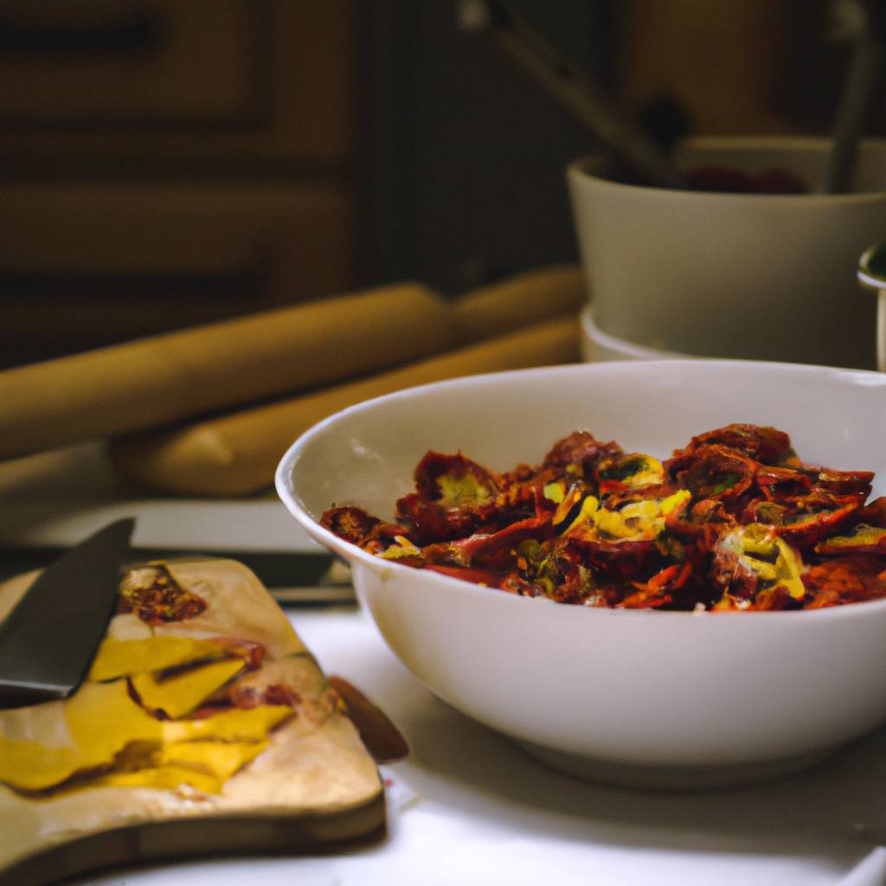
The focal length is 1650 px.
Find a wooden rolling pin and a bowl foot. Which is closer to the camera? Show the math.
Wooden rolling pin: pixel (279, 423), depth ≈ 87.8 cm
Bowl foot: pixel (669, 773), depth ≈ 58.5 cm
Compare the depths: 58.5 < 87.8
Answer: bowl foot
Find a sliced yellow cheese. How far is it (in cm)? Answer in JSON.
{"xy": [189, 766], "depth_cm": 58.3}
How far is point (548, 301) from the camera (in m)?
1.13
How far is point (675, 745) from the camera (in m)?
0.56
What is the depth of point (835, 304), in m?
0.79
